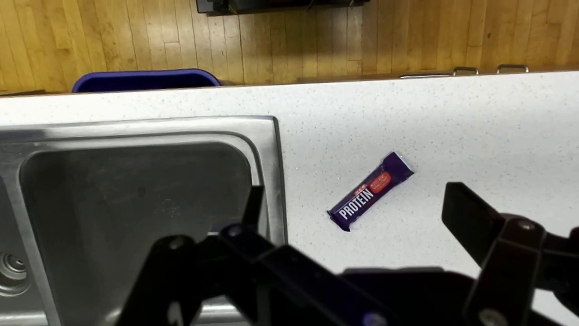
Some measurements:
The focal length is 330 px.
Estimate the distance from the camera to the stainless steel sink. 25.4 in
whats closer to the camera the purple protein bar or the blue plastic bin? the purple protein bar
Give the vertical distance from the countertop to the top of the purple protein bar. 0.7 in
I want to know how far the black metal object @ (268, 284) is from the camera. 3.6 in
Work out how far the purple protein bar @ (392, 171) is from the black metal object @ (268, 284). 16.9 in
